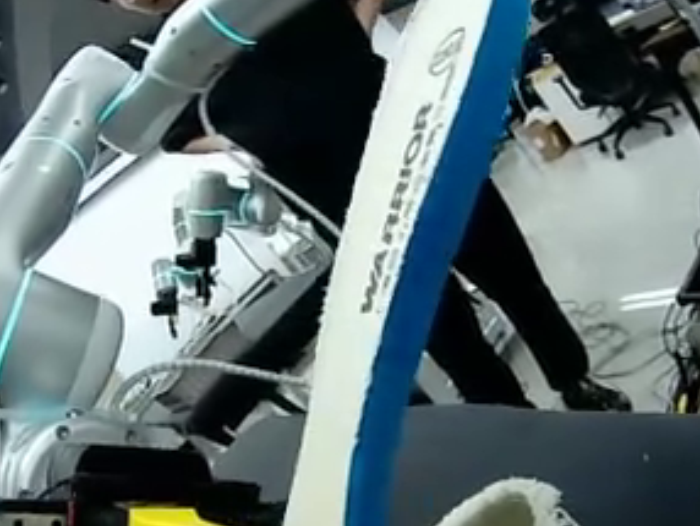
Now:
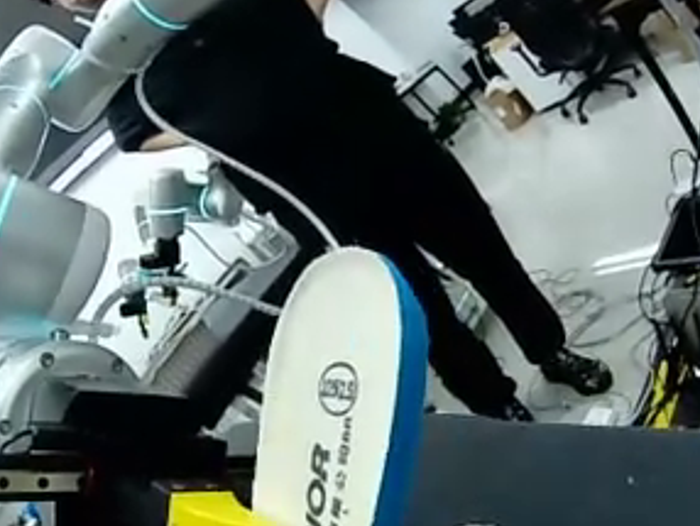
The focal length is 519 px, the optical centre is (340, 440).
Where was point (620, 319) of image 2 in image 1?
[643, 353]
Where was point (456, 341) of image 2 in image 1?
[482, 362]
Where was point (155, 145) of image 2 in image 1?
[199, 147]
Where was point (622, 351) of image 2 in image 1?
[644, 383]
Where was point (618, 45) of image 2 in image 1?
[657, 83]
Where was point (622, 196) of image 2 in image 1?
[653, 233]
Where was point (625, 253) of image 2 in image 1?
[652, 290]
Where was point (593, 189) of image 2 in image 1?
[625, 224]
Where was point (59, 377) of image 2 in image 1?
moved
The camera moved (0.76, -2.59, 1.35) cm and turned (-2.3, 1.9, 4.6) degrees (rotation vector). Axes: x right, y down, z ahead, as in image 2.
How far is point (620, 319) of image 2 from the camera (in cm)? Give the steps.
Match in image 1: (643, 353)
Lens distortion: too large to triangulate
Depth by eye ≈ 137.6 cm
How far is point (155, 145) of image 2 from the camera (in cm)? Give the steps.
Match in image 1: (199, 147)
Lens distortion: too large to triangulate
Depth by eye ≈ 91.4 cm
